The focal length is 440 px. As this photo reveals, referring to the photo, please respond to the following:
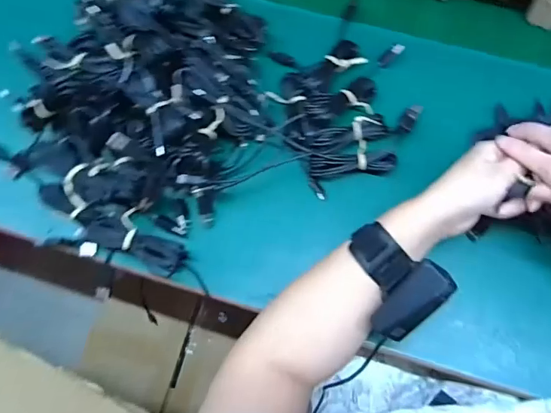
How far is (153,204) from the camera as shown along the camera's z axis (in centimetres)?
45.8

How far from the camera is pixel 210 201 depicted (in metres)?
0.464

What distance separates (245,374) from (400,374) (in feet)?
0.700

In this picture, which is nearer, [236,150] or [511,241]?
[511,241]

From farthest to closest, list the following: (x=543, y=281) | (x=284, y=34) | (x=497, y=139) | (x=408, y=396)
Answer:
(x=284, y=34)
(x=408, y=396)
(x=543, y=281)
(x=497, y=139)

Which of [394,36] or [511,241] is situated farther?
[394,36]

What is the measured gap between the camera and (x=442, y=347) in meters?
0.404

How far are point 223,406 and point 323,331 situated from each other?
0.283ft

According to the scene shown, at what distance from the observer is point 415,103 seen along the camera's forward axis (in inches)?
18.66

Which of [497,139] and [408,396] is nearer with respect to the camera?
[497,139]

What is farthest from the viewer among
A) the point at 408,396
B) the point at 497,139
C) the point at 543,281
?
the point at 408,396

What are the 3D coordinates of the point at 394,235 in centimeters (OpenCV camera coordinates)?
(10.1, 2.3, 36.0)

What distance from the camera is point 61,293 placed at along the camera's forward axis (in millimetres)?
1257

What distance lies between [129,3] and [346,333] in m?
0.382

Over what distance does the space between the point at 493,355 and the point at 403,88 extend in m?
0.291

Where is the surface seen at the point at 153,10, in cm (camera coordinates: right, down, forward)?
(-11.7, -19.8, 44.5)

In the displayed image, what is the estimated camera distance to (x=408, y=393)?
0.460 m

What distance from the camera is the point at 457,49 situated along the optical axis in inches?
17.95

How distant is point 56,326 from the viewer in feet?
4.197

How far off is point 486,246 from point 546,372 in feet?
0.391

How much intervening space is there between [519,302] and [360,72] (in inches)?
11.54

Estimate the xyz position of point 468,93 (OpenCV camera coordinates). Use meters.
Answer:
(0.218, -0.127, 0.455)

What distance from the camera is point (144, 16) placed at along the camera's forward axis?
444 millimetres
